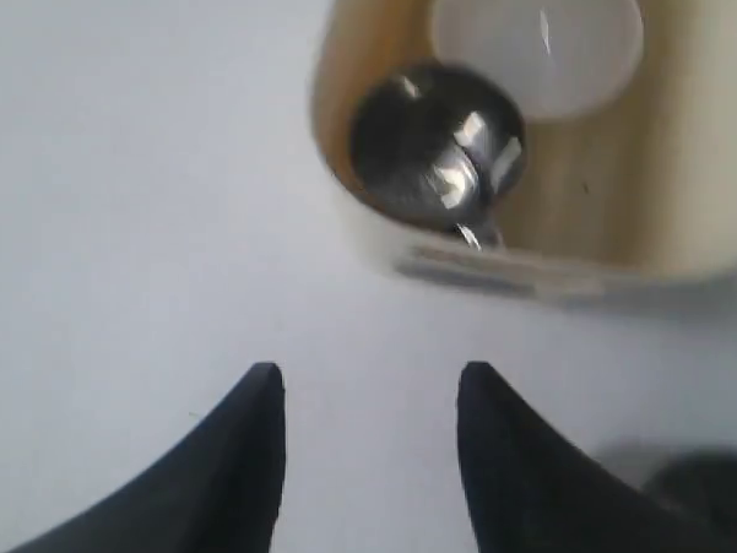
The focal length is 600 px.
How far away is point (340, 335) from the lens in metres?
0.331

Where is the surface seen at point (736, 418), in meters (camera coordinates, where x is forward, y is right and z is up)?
(0.333, 0.197, -0.076)

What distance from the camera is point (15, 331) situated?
1.054 feet

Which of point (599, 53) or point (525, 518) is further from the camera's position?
point (599, 53)

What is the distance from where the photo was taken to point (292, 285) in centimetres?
33.6

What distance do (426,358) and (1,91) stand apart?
0.293 m

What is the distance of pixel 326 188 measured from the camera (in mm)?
349

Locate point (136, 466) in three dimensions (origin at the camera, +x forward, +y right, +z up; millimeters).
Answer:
(310, -116, -95)

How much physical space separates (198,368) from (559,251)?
0.206 m

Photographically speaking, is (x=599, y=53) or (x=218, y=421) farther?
(x=599, y=53)

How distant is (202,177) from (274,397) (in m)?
0.268

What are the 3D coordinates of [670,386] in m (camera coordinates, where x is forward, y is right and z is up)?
(0.335, 0.163, -0.059)

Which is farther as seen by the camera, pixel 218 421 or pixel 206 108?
pixel 206 108

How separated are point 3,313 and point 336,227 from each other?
0.600ft

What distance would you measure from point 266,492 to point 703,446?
0.995 ft

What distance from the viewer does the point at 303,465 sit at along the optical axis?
31.5 cm

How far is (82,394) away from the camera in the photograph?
316 millimetres

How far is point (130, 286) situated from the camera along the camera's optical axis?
330mm

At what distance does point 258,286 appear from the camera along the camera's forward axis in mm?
334

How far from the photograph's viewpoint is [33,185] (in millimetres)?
341
